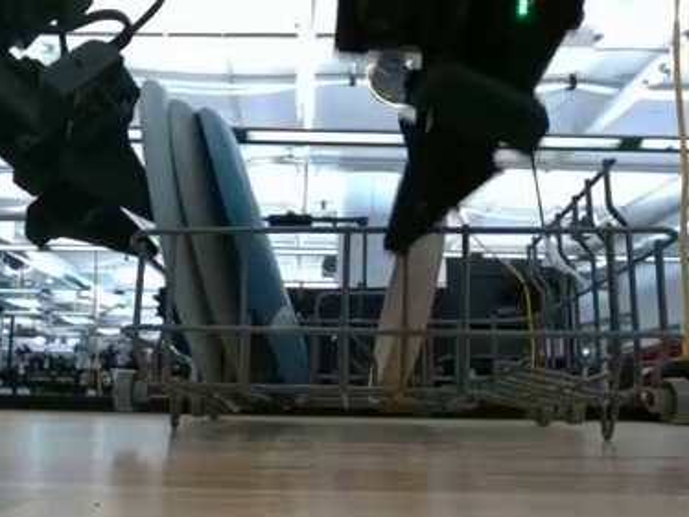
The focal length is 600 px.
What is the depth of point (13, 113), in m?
0.38
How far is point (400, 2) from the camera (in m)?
0.29
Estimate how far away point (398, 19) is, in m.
0.28
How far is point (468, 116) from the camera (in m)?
0.24
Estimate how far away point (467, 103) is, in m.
0.24
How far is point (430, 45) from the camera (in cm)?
29.0
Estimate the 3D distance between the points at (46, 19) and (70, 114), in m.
0.11
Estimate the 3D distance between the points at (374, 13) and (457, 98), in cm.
7.3
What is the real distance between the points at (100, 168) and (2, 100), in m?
0.08
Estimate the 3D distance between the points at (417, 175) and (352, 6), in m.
0.09
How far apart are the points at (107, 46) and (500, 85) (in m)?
0.22
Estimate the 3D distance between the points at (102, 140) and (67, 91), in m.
0.06
